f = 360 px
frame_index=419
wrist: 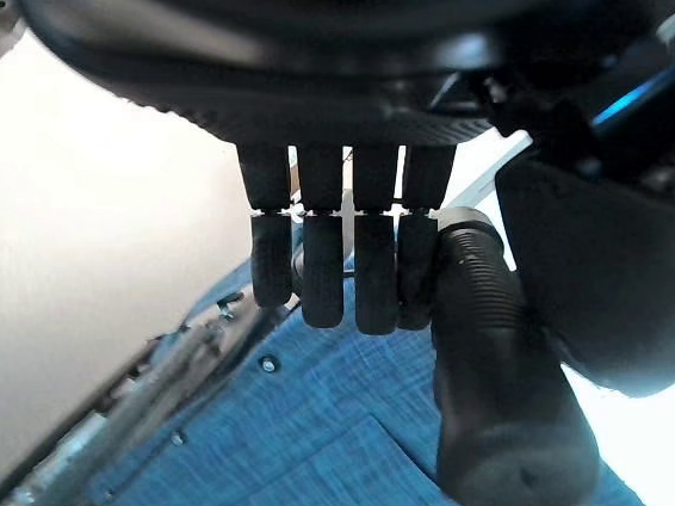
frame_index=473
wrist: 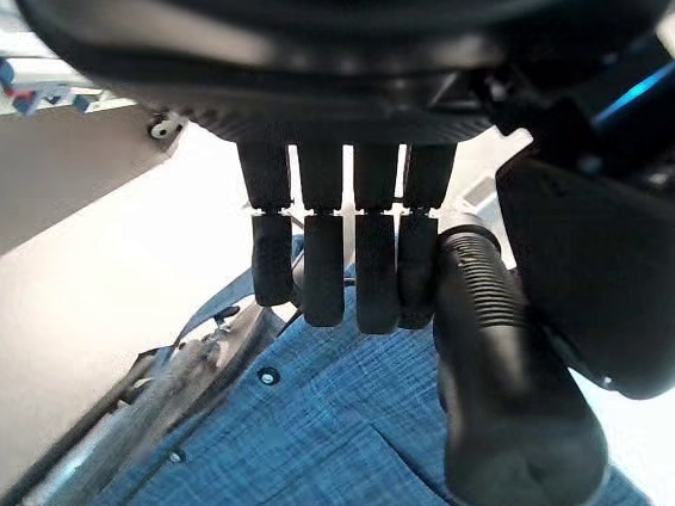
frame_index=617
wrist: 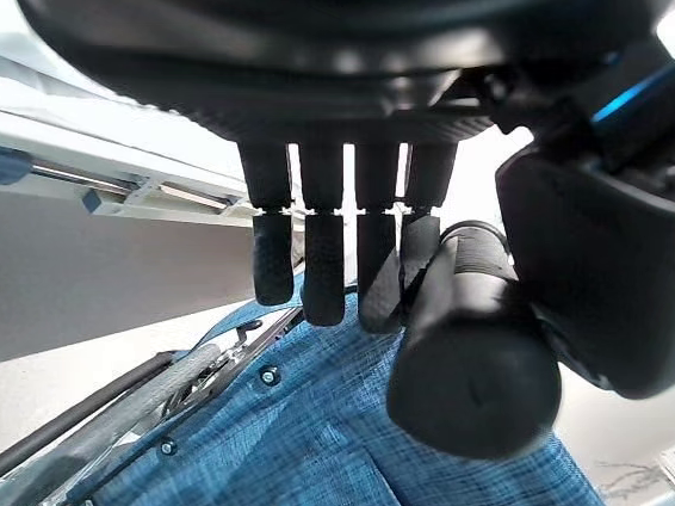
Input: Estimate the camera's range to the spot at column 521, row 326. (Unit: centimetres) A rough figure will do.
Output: Around 7 cm.
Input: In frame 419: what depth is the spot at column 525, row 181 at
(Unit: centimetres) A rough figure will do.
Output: 6 cm.
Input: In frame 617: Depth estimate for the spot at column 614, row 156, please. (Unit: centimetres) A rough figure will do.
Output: Roughly 5 cm from the viewpoint.
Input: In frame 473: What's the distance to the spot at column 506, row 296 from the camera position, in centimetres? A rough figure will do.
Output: I'd say 8 cm.
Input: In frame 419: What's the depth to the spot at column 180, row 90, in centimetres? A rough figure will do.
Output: 6 cm, roughly.
